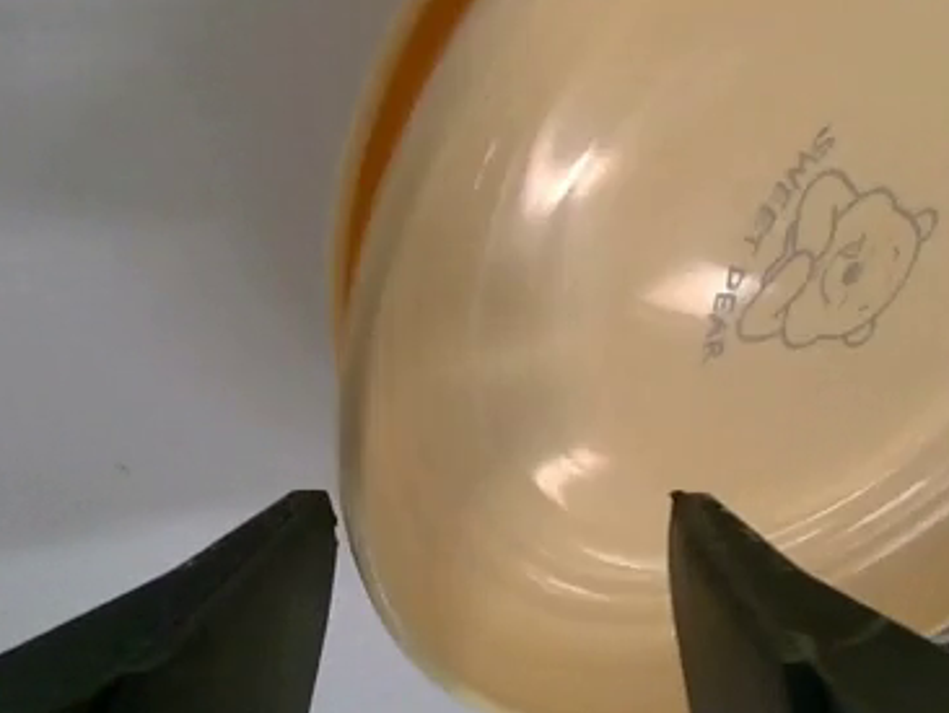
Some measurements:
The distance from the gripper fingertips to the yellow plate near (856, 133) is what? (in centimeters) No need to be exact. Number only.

9

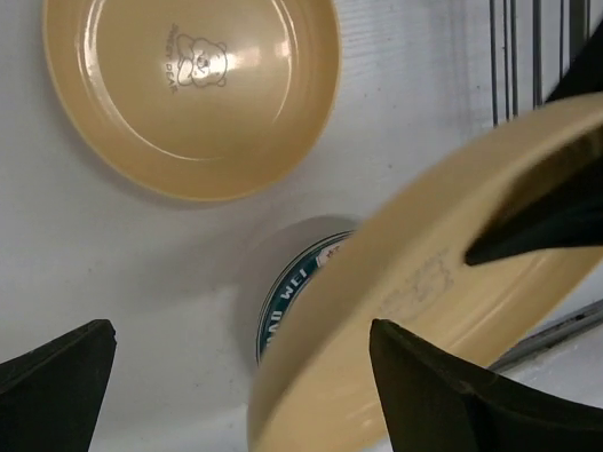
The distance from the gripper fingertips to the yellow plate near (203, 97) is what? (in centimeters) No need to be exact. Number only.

23

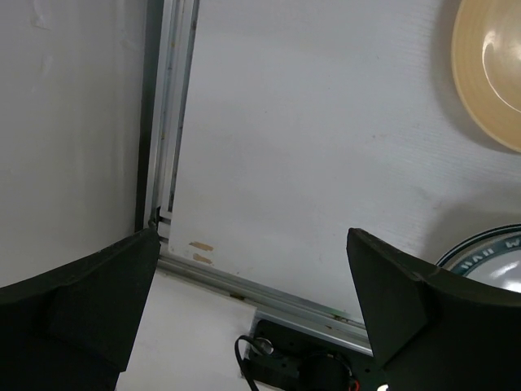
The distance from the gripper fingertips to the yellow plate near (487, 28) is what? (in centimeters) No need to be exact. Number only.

27

